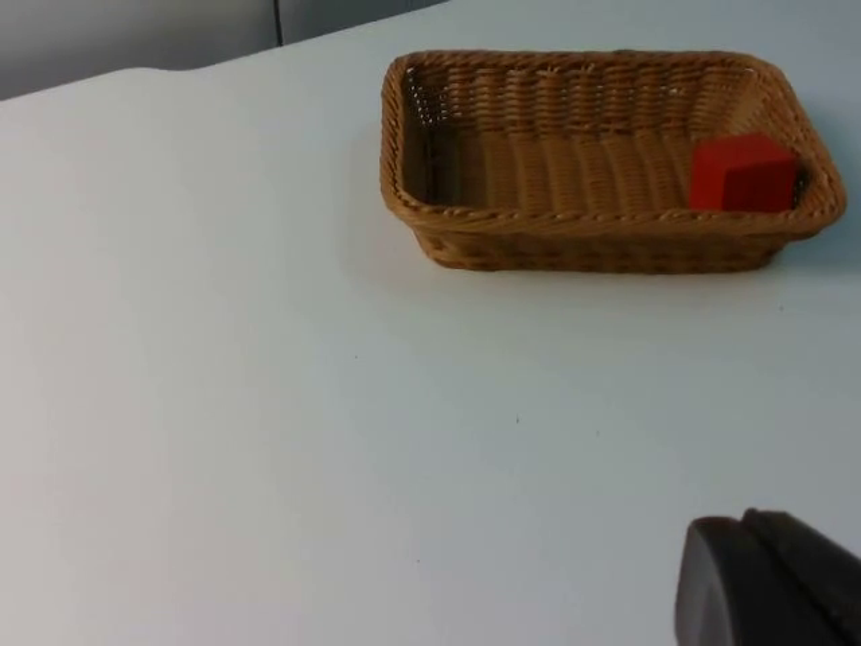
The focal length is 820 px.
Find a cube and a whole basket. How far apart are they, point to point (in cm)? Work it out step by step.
Cube: at (743, 174), depth ≈ 53.9 cm
Whole basket: at (592, 220), depth ≈ 51.5 cm
Difference in the image plane ≈ 10.7 cm
Depth difference = 53.9 − 51.5 = 2.4 cm
Straight-line distance = √(difference in the image plane² + depth difference²) = √(10.7² + 2.4²) = 11.0 cm
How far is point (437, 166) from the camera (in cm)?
63.5
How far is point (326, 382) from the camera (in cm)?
50.0
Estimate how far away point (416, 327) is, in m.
0.533
